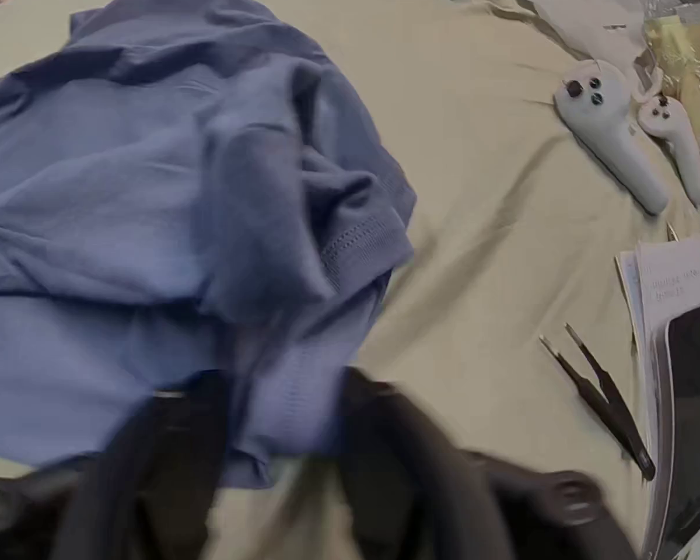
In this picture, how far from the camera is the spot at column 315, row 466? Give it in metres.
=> about 0.094 metres
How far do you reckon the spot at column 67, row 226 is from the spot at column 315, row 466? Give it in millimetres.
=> about 125 millimetres
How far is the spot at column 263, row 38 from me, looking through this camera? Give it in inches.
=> about 6.8 inches
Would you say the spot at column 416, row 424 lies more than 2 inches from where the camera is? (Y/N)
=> Y
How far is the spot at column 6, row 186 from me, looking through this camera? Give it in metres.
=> about 0.119 metres
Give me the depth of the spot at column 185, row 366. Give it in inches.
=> about 3.8 inches
